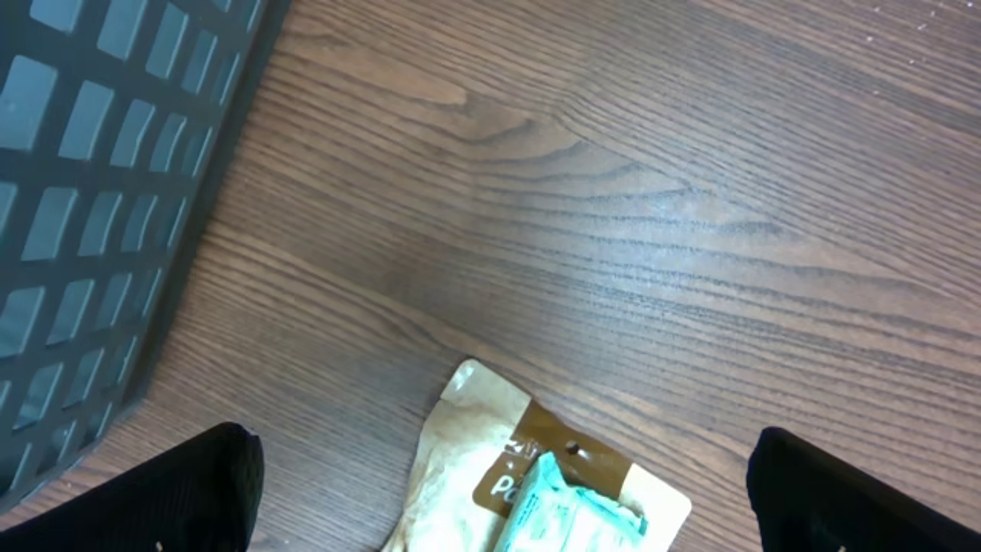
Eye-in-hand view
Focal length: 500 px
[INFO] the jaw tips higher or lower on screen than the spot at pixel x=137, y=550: higher
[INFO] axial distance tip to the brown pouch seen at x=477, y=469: 0.12 m
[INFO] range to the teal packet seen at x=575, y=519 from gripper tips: 0.18 m
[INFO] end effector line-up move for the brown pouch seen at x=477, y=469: 0.01 m left, 0.13 m down
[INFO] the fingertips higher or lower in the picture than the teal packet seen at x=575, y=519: higher
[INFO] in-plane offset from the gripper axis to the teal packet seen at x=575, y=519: 0.04 m right, 0.15 m down
